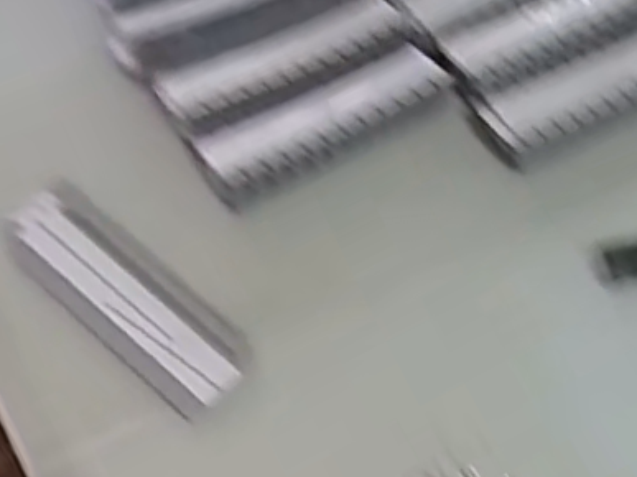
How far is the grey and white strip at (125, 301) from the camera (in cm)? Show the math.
Endpoints: (25, 204), (230, 392)
Physical size ~ 12.7 cm
Apparent size = sqrt((230 - 25)**2 + (392 - 204)**2) = 278 px
Focal length ~ 960 px
Depth = focal length * physical size / apparent size = 960 * 12.7 / 278 = 43.9 cm
